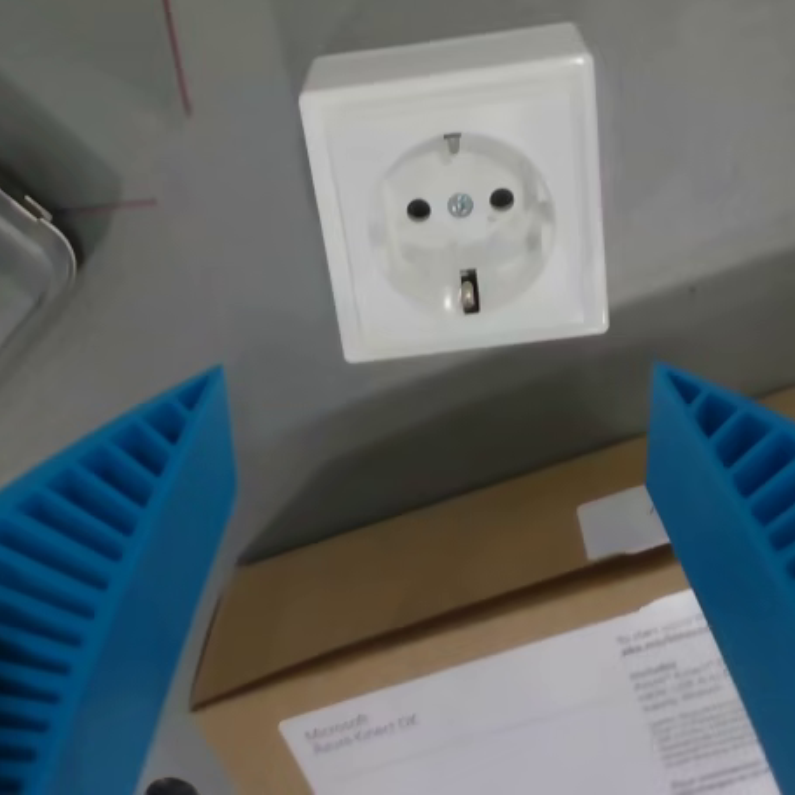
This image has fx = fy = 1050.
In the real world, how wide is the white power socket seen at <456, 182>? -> For the white power socket seen at <456, 182>, the width is 2.4 inches.
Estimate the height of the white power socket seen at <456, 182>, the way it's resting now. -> In this pose, the height of the white power socket seen at <456, 182> is 2.0 inches.
